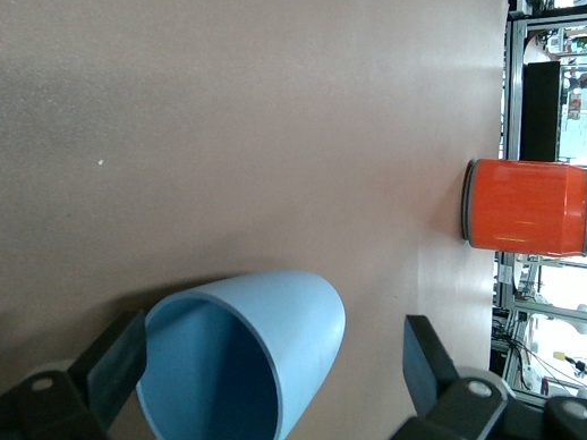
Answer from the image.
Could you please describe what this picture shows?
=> A robot gripper's dark fingers reach towards a light blue cup on a brownish surface, with a red cylindrical object further away and metal framing and cables in the background.
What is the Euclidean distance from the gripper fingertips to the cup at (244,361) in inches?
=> 3.1 in.
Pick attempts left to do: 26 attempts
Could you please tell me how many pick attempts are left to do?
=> There are 26 pick attempts left to do.
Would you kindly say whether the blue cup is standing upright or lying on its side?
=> Lying on its side
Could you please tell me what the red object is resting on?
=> The red object is resting on a plain brownish-grey surface.
